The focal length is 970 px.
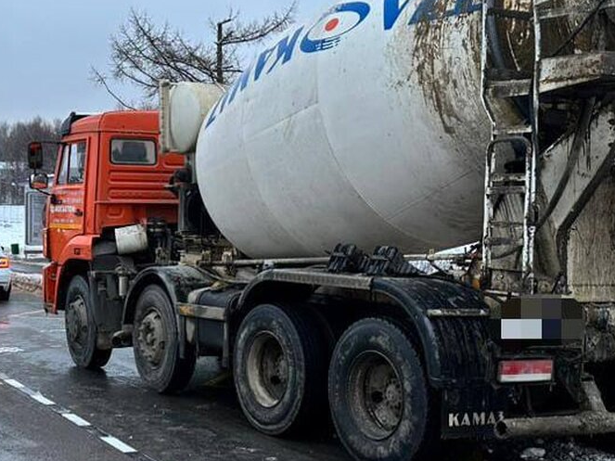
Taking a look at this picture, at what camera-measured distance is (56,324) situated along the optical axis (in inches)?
582

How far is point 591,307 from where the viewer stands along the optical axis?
6.04 m

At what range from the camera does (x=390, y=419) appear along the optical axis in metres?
6.26

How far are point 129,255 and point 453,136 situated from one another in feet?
16.6

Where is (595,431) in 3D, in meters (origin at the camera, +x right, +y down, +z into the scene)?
(1.62, 1.14, 5.78)

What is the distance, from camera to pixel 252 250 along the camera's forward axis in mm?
8640

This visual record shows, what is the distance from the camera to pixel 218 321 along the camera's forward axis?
26.4 feet

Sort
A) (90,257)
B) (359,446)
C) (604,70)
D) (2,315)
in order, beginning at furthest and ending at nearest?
(2,315), (90,257), (359,446), (604,70)

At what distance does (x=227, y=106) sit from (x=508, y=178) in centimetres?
334

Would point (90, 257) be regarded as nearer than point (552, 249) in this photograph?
No

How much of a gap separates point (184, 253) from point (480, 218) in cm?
393

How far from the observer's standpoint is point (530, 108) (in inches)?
229

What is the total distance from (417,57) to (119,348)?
5816mm

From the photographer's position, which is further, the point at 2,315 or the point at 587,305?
the point at 2,315

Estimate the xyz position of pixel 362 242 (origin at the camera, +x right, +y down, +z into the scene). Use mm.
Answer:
(400, 87, 7294)

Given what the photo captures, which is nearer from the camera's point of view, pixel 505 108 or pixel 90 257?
pixel 505 108

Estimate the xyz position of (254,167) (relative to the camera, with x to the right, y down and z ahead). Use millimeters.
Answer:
(-433, -516, 7960)

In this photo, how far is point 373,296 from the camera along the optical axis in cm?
626

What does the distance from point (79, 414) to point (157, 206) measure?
3166 millimetres

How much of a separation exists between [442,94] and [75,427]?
148 inches

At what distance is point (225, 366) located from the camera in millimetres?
8231

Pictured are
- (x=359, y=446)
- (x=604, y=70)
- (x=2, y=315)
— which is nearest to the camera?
(x=604, y=70)

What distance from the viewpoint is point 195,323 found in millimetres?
8417
